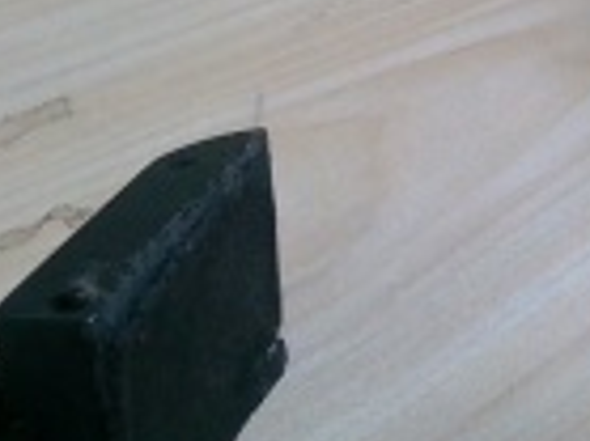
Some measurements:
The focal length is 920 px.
is the spot at 78,44 behind the spot at 184,328 depth-wise
Yes or no?
yes
Give me the range from the camera to the spot at 252,345.
approximately 3.9 in
Which of the spot at 112,366 and the spot at 422,27 is at the greater distance from the camera?
the spot at 422,27
